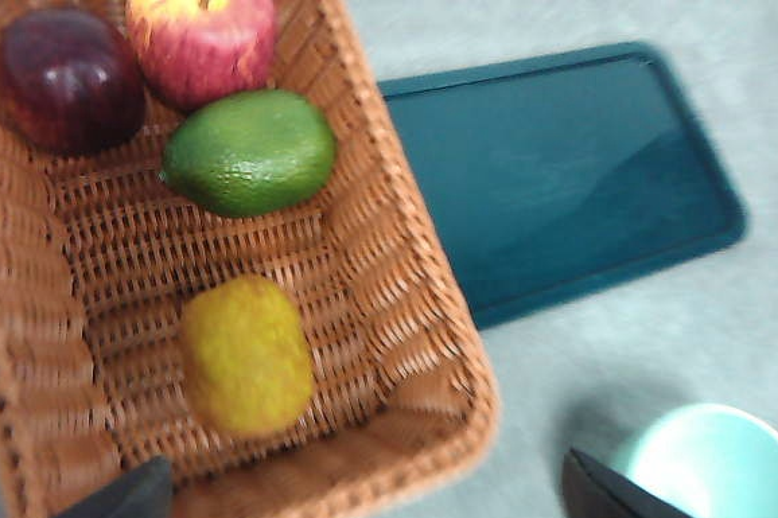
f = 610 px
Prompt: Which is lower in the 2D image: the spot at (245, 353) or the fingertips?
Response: The fingertips are lower in the 2D image.

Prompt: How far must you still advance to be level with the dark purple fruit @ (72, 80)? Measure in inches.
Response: The dark purple fruit @ (72, 80) is 6.9 inches ahead.

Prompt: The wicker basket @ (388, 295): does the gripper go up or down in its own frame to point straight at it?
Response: In gripper coordinates, pointing straight at the wicker basket @ (388, 295) requires the gripper to move down.

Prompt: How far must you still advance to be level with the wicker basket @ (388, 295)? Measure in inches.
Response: The wicker basket @ (388, 295) is 7.2 inches ahead.

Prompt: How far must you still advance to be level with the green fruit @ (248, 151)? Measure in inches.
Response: The green fruit @ (248, 151) is 7.2 inches ahead.

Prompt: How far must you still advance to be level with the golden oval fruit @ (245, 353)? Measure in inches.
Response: The golden oval fruit @ (245, 353) is 5.0 inches ahead.

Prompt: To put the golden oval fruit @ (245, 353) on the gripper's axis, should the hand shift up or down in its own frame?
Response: To aim directly at the golden oval fruit @ (245, 353), the end effector must shift, in its own frame, down.

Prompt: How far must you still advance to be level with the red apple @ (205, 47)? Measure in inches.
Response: The red apple @ (205, 47) is 7.6 inches ahead.

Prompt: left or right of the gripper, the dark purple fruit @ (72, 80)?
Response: From what I can see, left.

